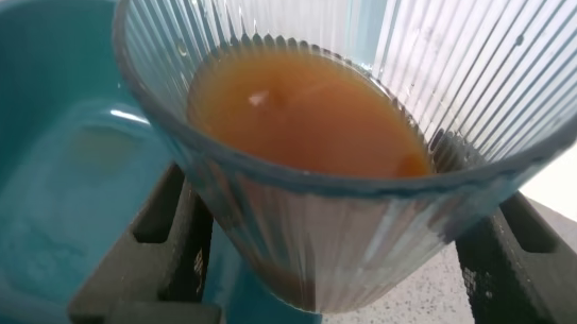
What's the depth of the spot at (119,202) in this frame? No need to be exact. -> 238 mm
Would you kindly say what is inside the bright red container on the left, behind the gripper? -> The container on the left is actually teal rather than red, and nothing can be clearly seen inside it.
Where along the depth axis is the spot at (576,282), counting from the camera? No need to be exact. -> 69 mm
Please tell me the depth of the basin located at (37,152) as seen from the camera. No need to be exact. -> 224 mm
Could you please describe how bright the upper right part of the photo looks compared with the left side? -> The upper right is very bright and almost washed out, while the left side is noticeably darker.
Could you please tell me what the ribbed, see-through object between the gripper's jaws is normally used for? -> Holding drinks
